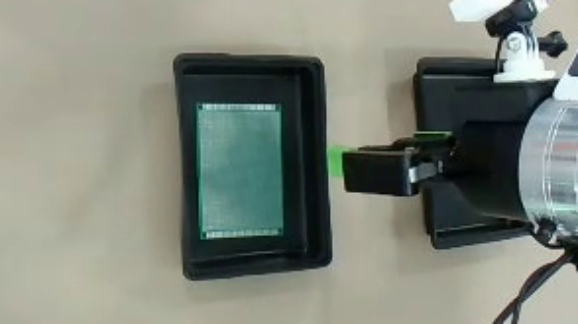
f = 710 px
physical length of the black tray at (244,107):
19.1 cm
